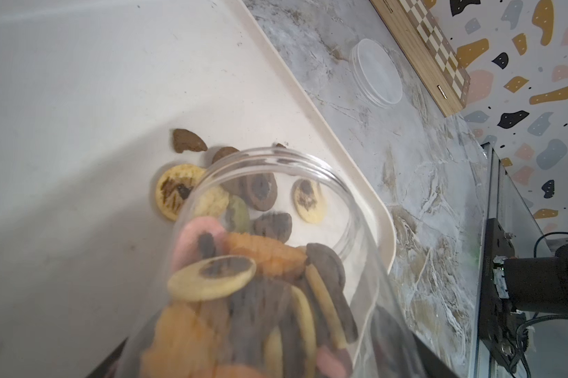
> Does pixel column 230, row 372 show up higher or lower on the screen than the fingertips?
Lower.
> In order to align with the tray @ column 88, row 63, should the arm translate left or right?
Left.
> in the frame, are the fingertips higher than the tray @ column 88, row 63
No.
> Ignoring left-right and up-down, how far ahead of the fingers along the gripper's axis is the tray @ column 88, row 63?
75 millimetres.
